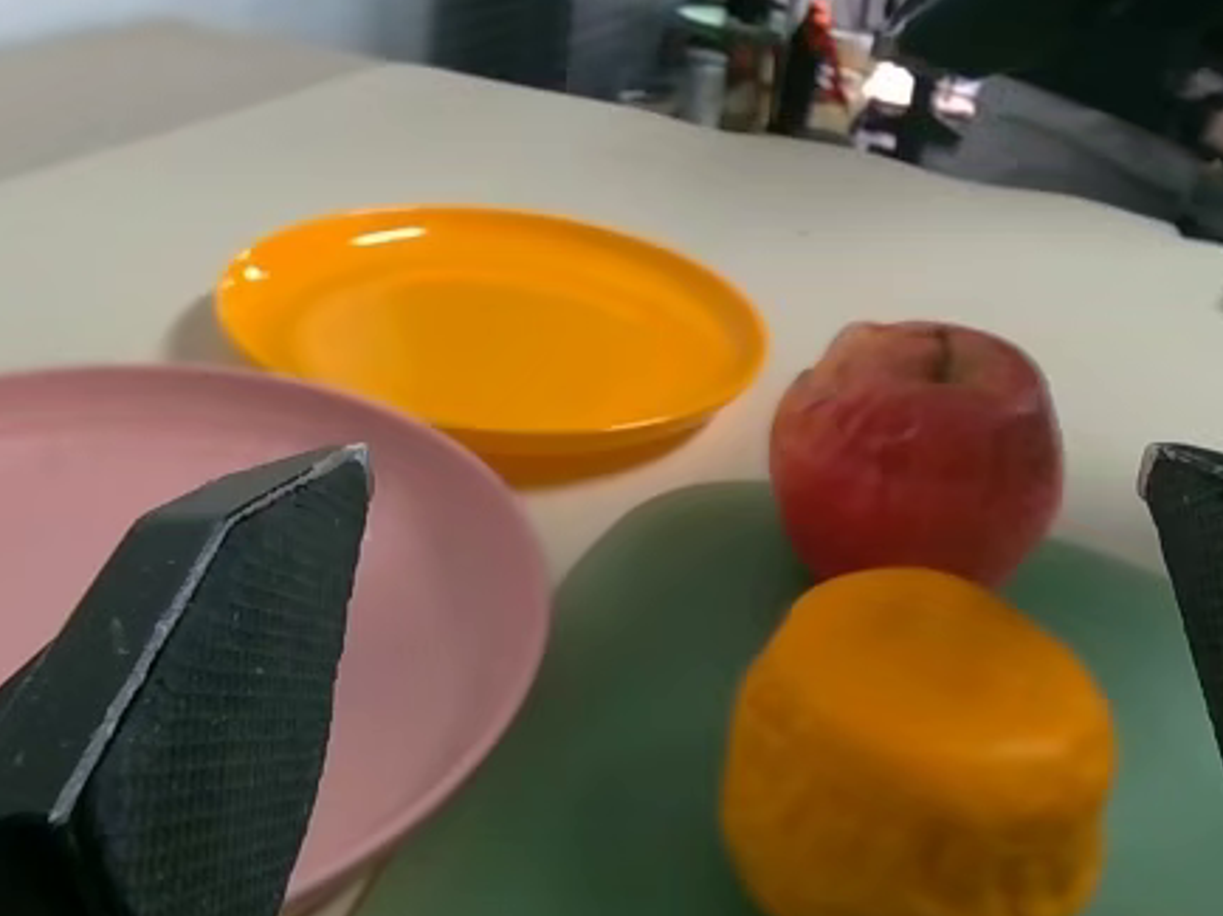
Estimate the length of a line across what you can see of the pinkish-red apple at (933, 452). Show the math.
Real size ≈ 7.5 cm
Edges: (770, 445), (1063, 459)
Apparent size = √((1063 − 770)² + (459 − 445)²) = 293 px
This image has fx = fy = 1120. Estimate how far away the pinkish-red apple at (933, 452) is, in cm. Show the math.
Distance from the camera = focal length × real size ÷ apparent size = 1120 × 7.5 ÷ 293 = 28.7 cm
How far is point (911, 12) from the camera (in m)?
0.204
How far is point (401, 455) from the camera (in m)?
0.318
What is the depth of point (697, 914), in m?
0.208
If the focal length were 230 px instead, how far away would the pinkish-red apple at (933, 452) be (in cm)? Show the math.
Distance from the camera = focal length × real size ÷ apparent size = 230 × 7.5 ÷ 293 = 5.9 cm
